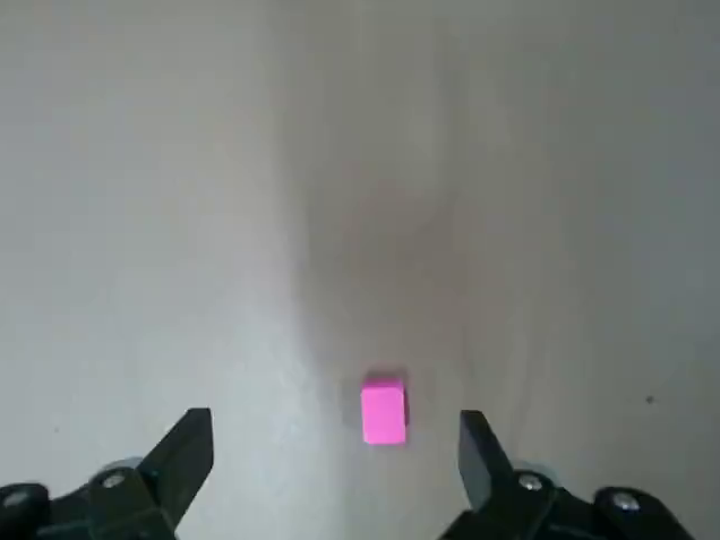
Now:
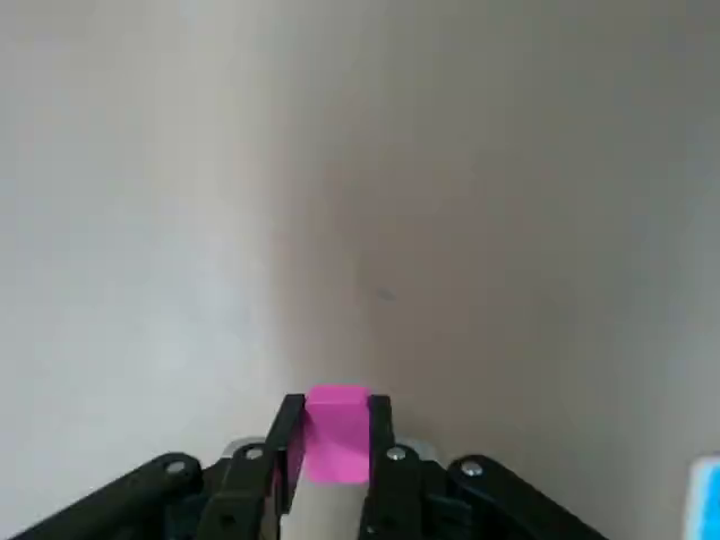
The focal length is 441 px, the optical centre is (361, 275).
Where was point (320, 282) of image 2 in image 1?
[601, 398]
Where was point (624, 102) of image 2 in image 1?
out of view
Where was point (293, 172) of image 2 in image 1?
[575, 309]
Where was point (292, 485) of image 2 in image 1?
on the gripper
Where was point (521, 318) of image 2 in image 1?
out of view
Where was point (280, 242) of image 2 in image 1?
[564, 368]
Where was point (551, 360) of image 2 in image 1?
out of view
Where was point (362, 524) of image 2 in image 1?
on the gripper
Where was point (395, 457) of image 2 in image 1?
on the gripper
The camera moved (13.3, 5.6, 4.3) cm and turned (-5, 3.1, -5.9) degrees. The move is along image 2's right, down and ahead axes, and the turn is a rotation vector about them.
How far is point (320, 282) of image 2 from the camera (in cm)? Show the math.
Match in image 1: (601, 398)
Lens distortion: small
Without the rotation = (601, 398) rotated by (5, -3.1, 5.9) degrees = (555, 376)
Disparity in x = 555 - 320 = 235 px
Pixels from centre = 555 - 361 = 194 px
Depth = (focal length · move right - pixels from centre · move ahead) / disparity = (441 · 13.3 - 194 · 4.3) / 235 = (5865.3 - 834.2) / 235 = 5031.1 / 235 = 21.4 cm
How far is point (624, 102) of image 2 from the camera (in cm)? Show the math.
Match in image 1: out of view, so can't triangulate
Depth ≈ 19.2 cm
